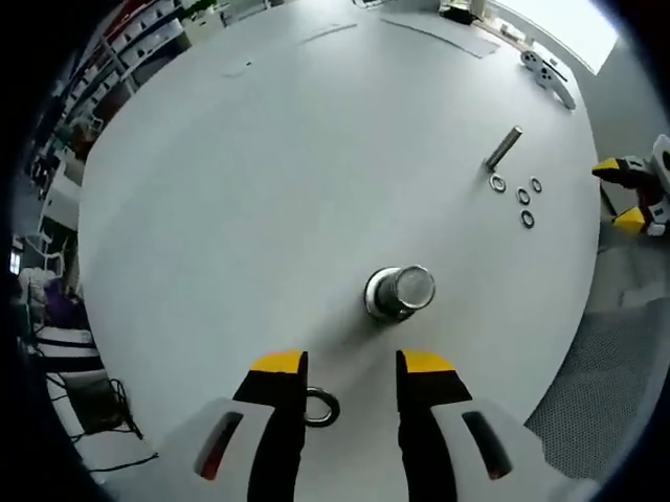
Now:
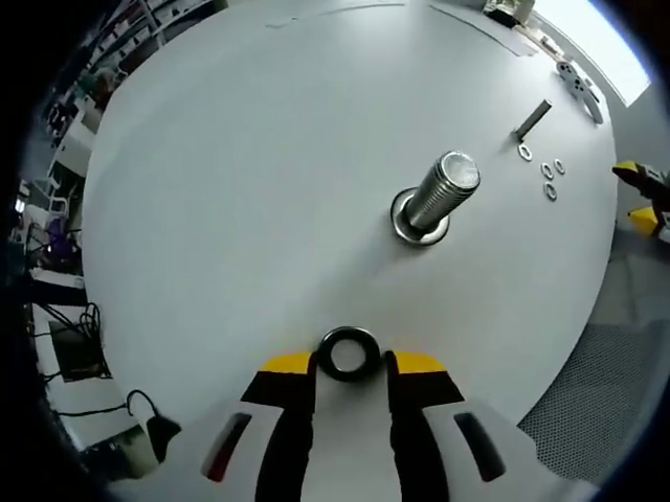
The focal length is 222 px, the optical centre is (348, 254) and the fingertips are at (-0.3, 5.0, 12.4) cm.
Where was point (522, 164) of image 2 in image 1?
[496, 196]
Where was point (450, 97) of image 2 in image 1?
[415, 139]
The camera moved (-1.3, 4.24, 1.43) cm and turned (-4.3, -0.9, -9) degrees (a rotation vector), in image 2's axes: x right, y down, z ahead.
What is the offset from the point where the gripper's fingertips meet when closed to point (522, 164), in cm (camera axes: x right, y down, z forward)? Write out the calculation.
Same point in image 1: (496, 196)
Lens distortion: too large to triangulate
Estimated depth ≈ 14.8 cm
Right of the camera ≈ 16.5 cm
Down from the camera ≈ -8.5 cm
Offset = (right, down, depth) - fingertips = (16.5, -8.5, 14.8) - (-0.3, 5.0, 12.4) = (16.8, -13.5, 2.4) cm
Between the fingers? no
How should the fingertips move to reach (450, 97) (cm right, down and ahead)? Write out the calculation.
Same point in image 1: (415, 139)
Lens distortion: too large to triangulate
Estimated depth ≈ 16.0 cm
Right of the camera ≈ 10.0 cm
Down from the camera ≈ -15.4 cm
Offset = (right, down, depth) - fingertips = (10.0, -15.4, 16.0) - (-0.3, 5.0, 12.4) = (10.3, -20.4, 3.6) cm
Between the fingers? no
